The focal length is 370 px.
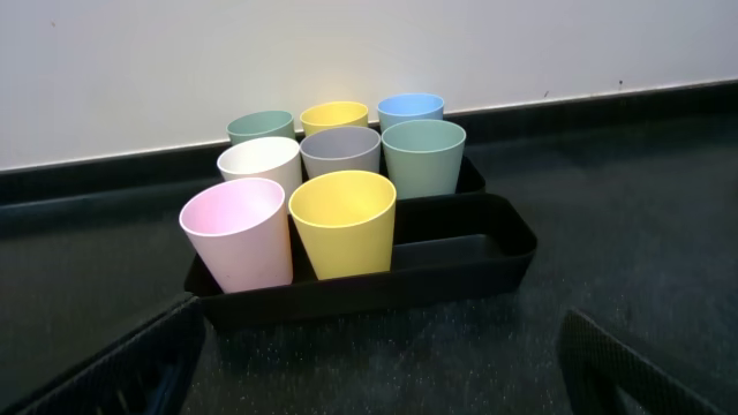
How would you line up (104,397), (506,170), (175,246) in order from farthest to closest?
(506,170) → (175,246) → (104,397)

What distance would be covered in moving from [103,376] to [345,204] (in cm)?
24.2

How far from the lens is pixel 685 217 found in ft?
1.13

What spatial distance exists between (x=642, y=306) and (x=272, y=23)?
0.44m

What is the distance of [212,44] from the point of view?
0.42 metres

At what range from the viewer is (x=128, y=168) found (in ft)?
1.53

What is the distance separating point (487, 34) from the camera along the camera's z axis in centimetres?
45.0

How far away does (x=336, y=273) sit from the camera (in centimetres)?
26.4

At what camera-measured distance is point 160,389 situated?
0.08 m

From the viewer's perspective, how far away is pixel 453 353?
24.8 centimetres

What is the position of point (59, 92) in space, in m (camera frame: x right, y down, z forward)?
(-0.355, -0.136, 0.436)

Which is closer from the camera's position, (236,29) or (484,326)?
(484,326)

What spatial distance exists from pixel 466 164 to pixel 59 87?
1.556ft

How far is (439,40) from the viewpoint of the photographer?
449 millimetres

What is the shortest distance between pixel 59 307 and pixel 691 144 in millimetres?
706

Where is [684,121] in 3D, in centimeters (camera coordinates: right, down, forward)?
(44.2, -11.9, 50.6)

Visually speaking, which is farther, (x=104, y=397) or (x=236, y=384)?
(x=236, y=384)

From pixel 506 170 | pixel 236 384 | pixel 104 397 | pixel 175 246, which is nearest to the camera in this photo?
pixel 104 397

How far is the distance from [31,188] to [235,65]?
1.005ft

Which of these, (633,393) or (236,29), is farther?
(236,29)

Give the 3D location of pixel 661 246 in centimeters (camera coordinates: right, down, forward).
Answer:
(25.5, 3.2, 31.4)

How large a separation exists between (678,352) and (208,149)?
481 mm

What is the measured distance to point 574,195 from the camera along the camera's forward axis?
1.283 feet
